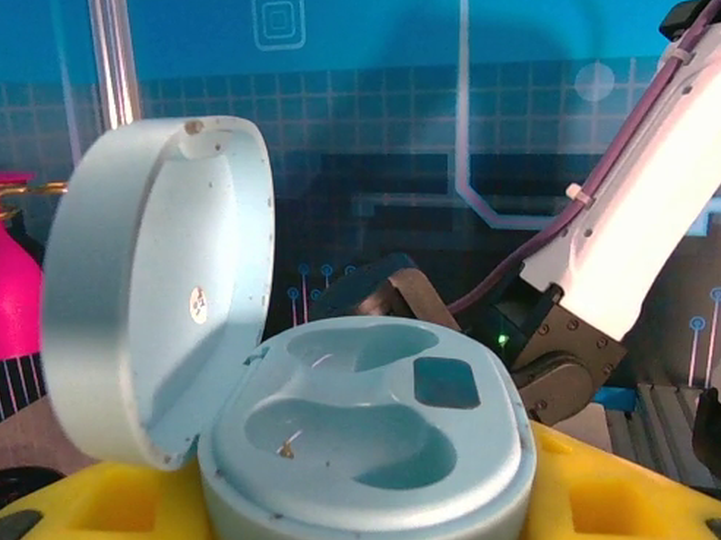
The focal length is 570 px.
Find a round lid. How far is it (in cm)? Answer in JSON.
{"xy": [158, 265], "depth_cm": 7.4}
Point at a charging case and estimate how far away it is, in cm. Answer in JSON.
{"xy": [363, 444], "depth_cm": 6.9}
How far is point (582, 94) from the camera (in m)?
0.667
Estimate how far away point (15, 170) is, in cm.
70.2
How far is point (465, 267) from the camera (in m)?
0.758
